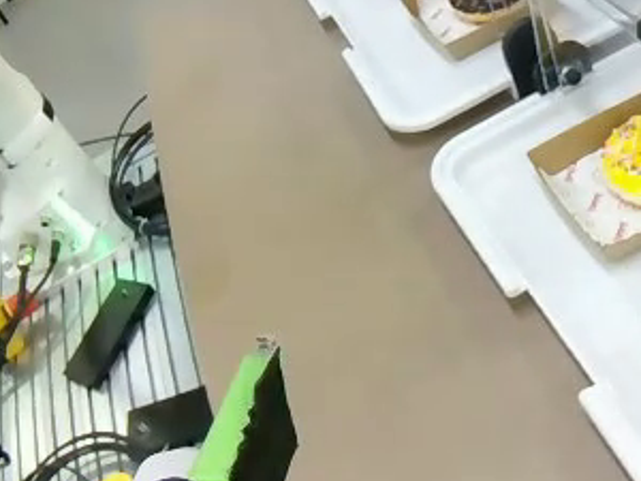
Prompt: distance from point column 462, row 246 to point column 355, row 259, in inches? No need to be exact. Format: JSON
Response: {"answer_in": 4}

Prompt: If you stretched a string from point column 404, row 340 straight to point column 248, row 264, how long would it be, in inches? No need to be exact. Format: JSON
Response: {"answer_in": 8}

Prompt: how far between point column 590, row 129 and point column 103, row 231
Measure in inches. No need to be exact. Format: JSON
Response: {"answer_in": 27}

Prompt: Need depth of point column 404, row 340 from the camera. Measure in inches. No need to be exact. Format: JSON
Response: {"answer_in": 24}

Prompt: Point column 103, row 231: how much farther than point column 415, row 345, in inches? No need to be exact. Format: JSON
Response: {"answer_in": 18}

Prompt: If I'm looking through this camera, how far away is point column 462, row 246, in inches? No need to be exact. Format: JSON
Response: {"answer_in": 25}

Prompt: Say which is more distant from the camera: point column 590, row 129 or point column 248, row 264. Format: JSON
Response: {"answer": "point column 248, row 264"}

